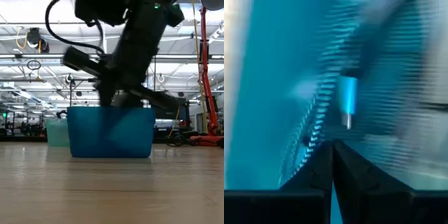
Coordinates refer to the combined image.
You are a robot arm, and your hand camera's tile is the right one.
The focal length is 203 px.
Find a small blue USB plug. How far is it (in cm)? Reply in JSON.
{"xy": [347, 103], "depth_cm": 12.7}
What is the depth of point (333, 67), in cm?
12.9
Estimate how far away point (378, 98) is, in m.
0.122
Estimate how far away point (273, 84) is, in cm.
14.9
